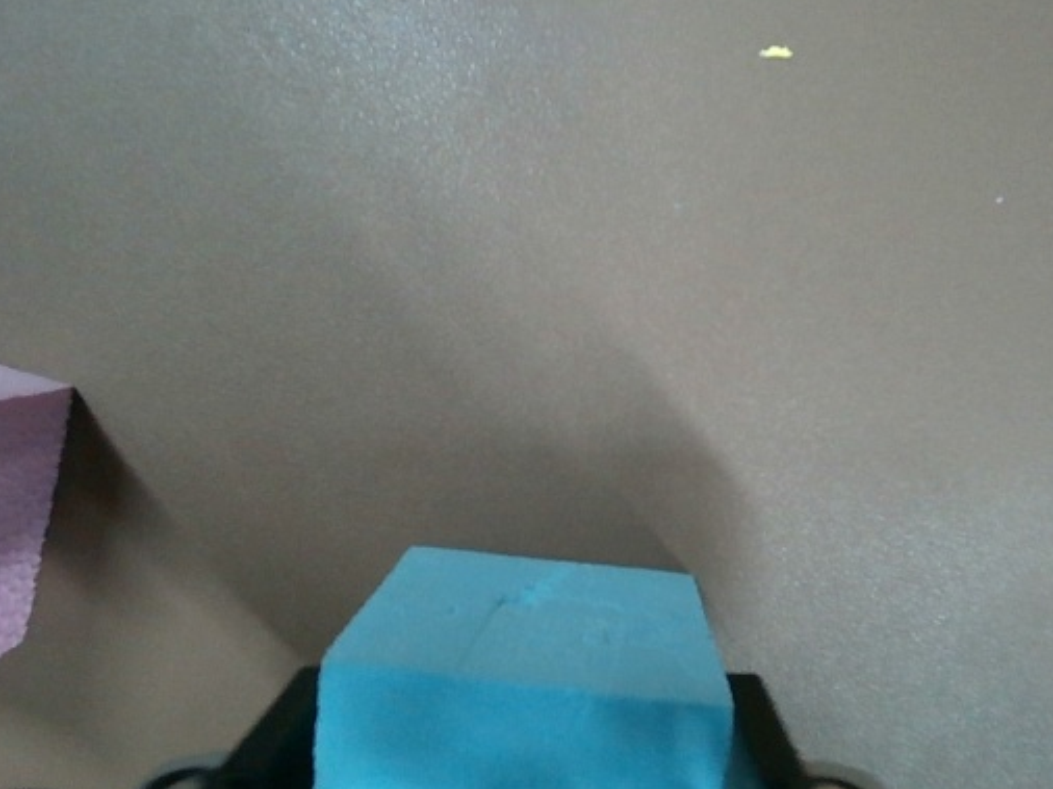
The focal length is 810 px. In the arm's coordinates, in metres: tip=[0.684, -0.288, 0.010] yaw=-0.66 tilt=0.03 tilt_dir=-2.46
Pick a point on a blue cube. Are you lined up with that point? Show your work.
Blue cube: pixel (525, 721)
Going straight down, the gripper lands at: (530, 728)
Gap right in the image ≈ 0.003 m
Gap up in the image ≈ 0.025 m
Image right, in the arm's axes = (cos(yaw), sin(yaw)) = (cos(-0.66), sin(-0.66)) = (0.790, -0.613)
Image up, in the arm's axes = (-sin(yaw), cos(yaw)) = (0.613, 0.790)
Move = gap right × image right + gap up × image up = 0.003 × (0.790, -0.613) + 0.025 × (0.613, 0.790) = (0.018, 0.018) m
Goal = tip + move = (0.684, -0.288) + (0.018, 0.018) = (0.702, -0.270) m
Distance to move = √(0.018² + 0.018²) = 0.025 m
Lined up (within 0.02 m)? 0.025 ≥ 0.02, so no
